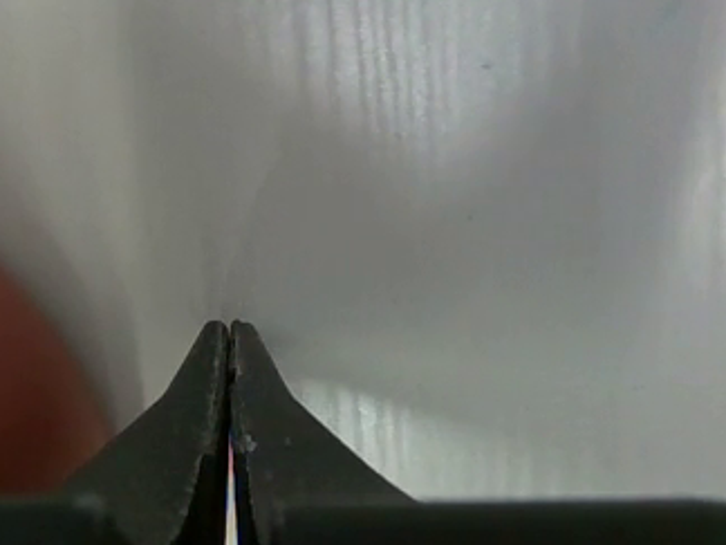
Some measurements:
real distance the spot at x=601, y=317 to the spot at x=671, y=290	0.01 m
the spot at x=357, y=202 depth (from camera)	0.14 m
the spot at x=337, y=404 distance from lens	0.15 m
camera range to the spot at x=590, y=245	0.13 m
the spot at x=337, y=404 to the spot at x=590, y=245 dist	0.05 m
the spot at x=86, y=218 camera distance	0.15 m
